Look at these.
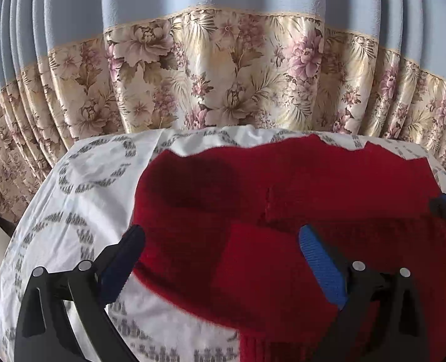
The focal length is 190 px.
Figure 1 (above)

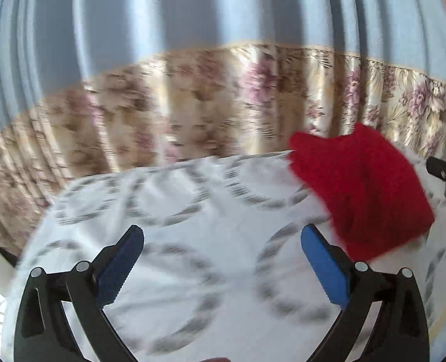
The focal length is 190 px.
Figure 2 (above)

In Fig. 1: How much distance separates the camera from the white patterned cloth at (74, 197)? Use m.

Around 0.229 metres

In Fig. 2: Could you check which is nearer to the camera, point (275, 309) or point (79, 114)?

Point (275, 309)

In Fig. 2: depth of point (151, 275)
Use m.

Around 0.209 metres

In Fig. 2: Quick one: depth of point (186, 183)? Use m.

Around 0.359 metres

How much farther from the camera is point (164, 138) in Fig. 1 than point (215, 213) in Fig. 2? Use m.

0.045 metres

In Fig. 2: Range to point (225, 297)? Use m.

Around 0.186 metres

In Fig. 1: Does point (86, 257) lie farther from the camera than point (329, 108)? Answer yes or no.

No

